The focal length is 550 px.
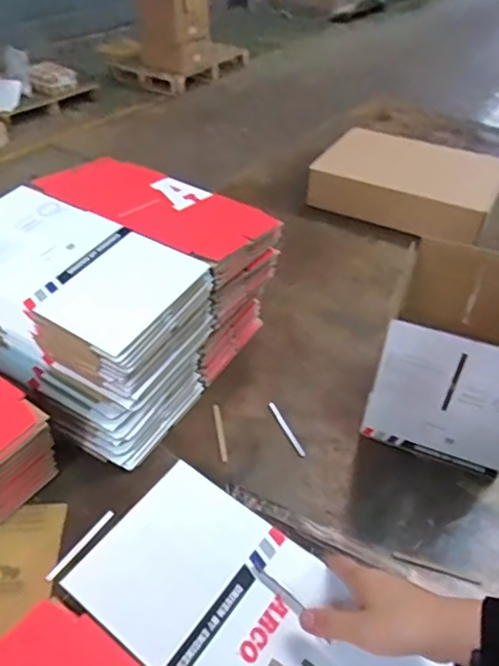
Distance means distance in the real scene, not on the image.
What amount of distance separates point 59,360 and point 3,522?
7.59 inches

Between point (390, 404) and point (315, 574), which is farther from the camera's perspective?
point (390, 404)

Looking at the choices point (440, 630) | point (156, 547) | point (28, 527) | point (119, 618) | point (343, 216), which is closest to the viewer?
point (440, 630)

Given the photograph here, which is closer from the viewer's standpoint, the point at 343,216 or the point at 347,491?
the point at 347,491

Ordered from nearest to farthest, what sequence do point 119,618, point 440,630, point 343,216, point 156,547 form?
point 440,630 < point 119,618 < point 156,547 < point 343,216

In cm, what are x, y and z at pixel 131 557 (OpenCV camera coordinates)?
(-11.4, 21.7, 53.0)

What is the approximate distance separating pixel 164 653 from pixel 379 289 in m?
0.69

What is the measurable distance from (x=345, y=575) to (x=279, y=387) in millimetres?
336

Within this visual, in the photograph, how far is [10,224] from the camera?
0.69m

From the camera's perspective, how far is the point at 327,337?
86.9 centimetres

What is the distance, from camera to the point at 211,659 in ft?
1.55

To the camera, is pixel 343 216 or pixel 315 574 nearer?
pixel 315 574

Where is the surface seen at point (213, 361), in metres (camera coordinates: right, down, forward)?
(-0.052, 0.041, 0.795)

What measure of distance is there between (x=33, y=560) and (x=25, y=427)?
0.15 metres

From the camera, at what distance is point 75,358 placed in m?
0.62

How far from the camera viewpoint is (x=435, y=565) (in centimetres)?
60.1

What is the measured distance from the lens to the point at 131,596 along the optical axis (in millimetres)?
505

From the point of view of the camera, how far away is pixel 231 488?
670mm

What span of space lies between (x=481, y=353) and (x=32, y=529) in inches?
20.75

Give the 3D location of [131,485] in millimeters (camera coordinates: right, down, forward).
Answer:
(-144, 185, 671)

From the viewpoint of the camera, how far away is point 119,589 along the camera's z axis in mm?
508

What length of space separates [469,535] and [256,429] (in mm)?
283

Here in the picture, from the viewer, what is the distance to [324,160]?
4.548ft
